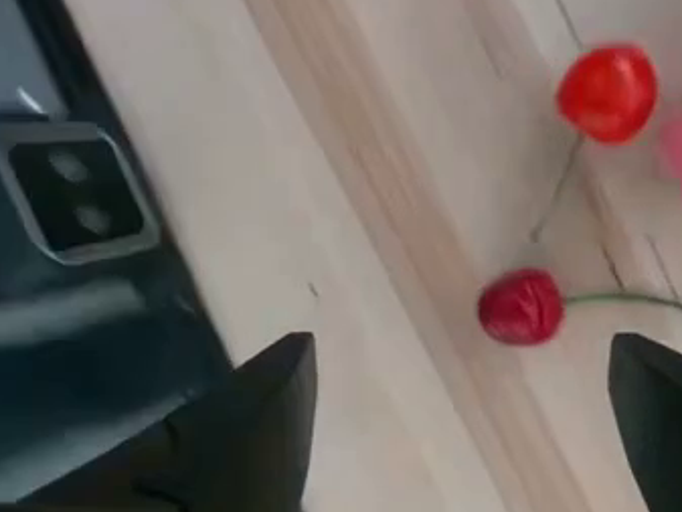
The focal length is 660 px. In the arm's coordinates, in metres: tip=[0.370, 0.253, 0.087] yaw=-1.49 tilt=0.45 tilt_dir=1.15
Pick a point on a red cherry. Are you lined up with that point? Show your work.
Red cherry: pixel (608, 90)
Going straight down, the gripper lands at: (578, 273)
Error right in the image ≈ 0.009 m
Error up in the image ≈ 0.049 m
Image right, in the arm's axes = (cos(yaw), sin(yaw)) = (cos(-1.49), sin(-1.49)) = (0.081, -0.997)
Image up, in the arm's axes = (-sin(yaw), cos(yaw)) = (0.997, 0.081)
Move = error right × image right + error up × image up = 0.009 × (0.081, -0.997) + 0.049 × (0.997, 0.081) = (0.050, -0.005) m
Target = tip + move = (0.370, 0.253) + (0.050, -0.005) = (0.420, 0.248) m
Length of the move = √(0.050² + (-0.005)²) = 0.050 m
Lined up (within 0.02 m)? 0.050 ≥ 0.02, so no
